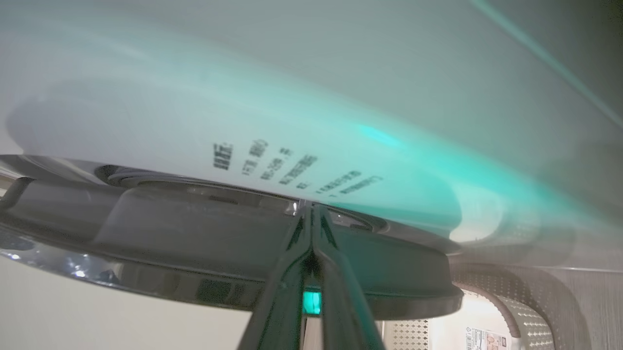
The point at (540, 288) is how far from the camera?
approximately 40 centimetres

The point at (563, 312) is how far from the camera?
approximately 36 centimetres

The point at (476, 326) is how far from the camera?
approximately 47 centimetres

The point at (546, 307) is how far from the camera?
approximately 38 centimetres

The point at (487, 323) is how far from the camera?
approximately 46 centimetres

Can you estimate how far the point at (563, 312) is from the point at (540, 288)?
approximately 5 centimetres

